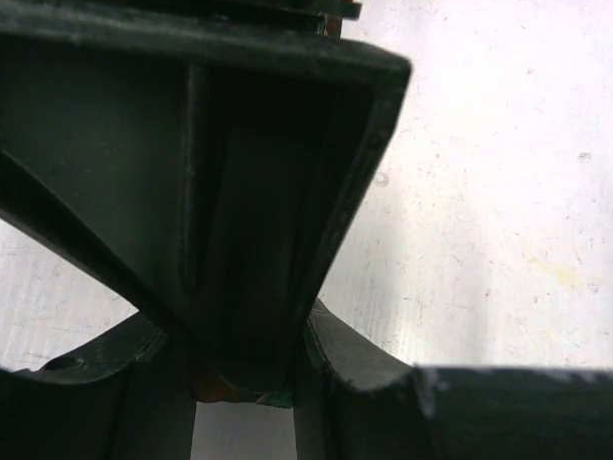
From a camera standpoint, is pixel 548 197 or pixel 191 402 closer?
pixel 191 402

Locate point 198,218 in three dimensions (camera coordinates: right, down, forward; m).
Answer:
(-0.017, -0.002, 0.067)

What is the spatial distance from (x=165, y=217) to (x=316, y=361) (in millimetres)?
37

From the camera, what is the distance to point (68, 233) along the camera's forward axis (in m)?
0.067

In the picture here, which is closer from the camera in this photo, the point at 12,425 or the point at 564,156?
the point at 12,425

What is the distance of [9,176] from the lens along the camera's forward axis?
0.201ft

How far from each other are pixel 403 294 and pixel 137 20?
137 millimetres

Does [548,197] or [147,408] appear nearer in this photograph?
[147,408]

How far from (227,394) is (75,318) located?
0.197ft

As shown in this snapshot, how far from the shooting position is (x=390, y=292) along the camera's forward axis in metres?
0.162

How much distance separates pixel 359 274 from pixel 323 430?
9.3 cm

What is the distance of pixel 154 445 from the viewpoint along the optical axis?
0.272ft

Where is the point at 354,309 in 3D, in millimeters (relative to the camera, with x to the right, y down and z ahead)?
(17, 28, 157)

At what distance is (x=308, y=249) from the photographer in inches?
2.76

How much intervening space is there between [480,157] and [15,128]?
167 mm

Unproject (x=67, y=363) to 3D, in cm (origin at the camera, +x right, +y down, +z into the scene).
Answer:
(-4.0, 2.2, 6.8)

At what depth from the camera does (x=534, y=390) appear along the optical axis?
0.034 metres

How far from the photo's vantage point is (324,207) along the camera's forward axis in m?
0.064

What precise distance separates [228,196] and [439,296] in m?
0.118

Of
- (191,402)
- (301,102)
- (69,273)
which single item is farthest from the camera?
(69,273)

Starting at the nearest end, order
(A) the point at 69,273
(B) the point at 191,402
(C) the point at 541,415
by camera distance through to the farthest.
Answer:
(C) the point at 541,415 < (B) the point at 191,402 < (A) the point at 69,273

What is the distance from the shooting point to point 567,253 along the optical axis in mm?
178

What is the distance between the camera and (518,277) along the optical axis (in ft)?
0.563
